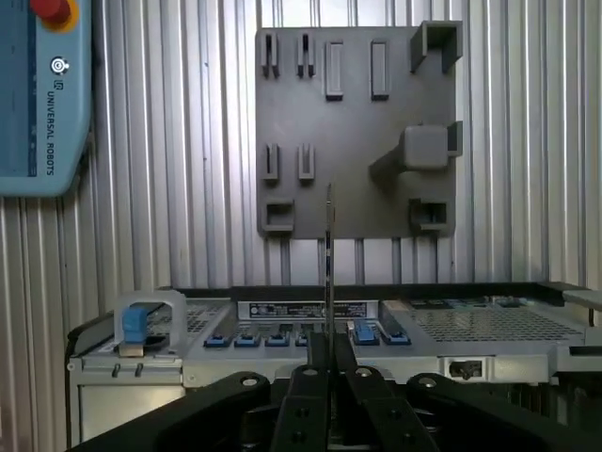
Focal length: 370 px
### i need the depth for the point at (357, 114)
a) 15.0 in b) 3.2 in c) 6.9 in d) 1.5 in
a

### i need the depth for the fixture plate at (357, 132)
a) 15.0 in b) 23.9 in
a

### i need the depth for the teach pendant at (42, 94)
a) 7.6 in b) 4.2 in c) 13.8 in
c

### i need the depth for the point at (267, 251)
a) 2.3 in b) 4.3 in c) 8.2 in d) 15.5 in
d

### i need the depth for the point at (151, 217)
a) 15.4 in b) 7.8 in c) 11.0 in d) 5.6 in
a

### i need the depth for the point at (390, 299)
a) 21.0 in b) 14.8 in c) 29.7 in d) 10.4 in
b

